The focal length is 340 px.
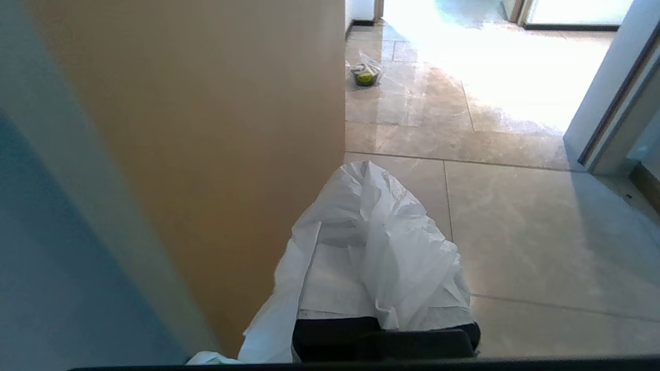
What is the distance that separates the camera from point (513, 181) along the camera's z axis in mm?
1244

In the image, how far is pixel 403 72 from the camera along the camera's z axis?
2.025 meters

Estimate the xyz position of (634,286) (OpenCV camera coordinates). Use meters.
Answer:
(0.824, 0.260, 0.905)

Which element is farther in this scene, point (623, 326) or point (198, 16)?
point (623, 326)

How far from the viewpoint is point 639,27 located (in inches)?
41.84

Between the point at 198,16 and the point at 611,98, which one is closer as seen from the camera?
the point at 198,16

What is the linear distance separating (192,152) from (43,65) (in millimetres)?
128

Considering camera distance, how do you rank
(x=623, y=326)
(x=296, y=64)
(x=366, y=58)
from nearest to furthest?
1. (x=296, y=64)
2. (x=623, y=326)
3. (x=366, y=58)

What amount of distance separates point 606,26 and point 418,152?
2283 millimetres

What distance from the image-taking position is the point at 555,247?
1012mm

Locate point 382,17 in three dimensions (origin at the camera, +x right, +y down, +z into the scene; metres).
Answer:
(0.458, -1.518, 2.933)

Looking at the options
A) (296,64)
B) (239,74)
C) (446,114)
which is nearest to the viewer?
(239,74)

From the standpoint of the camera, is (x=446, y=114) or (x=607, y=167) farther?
(x=446, y=114)

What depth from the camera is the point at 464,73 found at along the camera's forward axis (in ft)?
6.516

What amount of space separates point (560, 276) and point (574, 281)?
0.107 feet

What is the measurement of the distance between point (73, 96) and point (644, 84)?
143.9cm

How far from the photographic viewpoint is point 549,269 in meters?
0.952

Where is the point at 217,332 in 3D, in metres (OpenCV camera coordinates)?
(-0.131, 0.165, 0.391)

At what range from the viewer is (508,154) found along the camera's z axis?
4.487ft

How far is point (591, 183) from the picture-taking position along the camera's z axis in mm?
1223

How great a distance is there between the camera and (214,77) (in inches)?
12.92

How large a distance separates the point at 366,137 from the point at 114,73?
52.41 inches

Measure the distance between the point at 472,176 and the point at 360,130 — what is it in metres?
0.532
